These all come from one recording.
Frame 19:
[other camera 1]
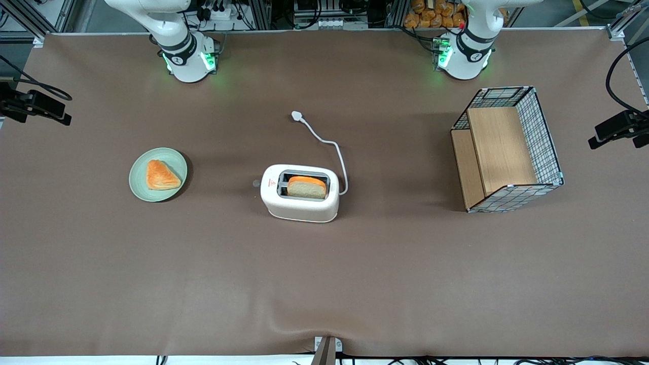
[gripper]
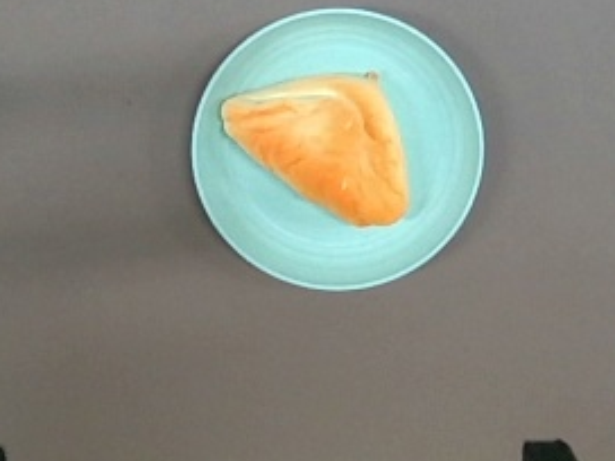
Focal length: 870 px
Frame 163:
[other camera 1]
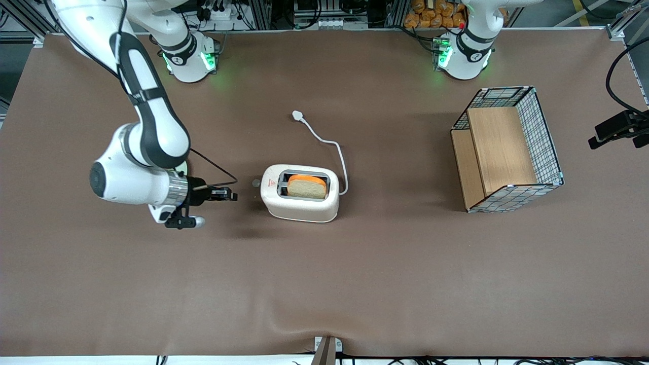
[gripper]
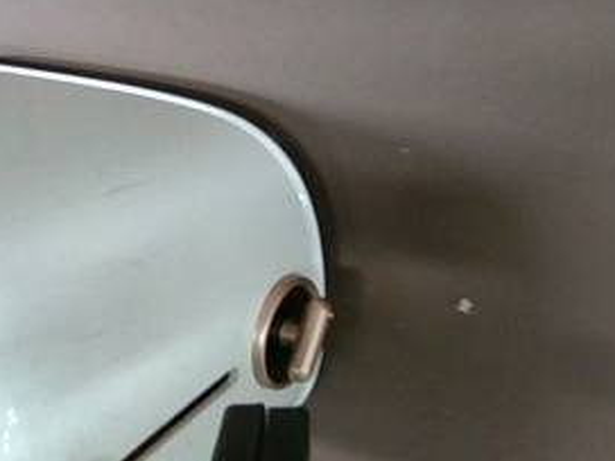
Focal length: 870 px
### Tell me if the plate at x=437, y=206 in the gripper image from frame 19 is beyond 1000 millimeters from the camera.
no

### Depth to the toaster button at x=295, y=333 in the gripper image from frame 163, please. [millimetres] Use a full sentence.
The toaster button at x=295, y=333 in the gripper image from frame 163 appears at a camera distance of 298 millimeters.

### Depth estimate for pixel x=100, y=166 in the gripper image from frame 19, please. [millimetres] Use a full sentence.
Pixel x=100, y=166 in the gripper image from frame 19 has a depth from the camera of 621 millimeters.

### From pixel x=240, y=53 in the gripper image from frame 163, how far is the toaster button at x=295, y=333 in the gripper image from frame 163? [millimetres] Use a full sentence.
The vector from pixel x=240, y=53 in the gripper image from frame 163 to the toaster button at x=295, y=333 in the gripper image from frame 163 has a length of 103 millimeters.

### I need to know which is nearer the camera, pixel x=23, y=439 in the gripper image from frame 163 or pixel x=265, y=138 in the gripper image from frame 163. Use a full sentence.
Checking pixel x=23, y=439 in the gripper image from frame 163 against pixel x=265, y=138 in the gripper image from frame 163, the one with less depth is pixel x=23, y=439 in the gripper image from frame 163.

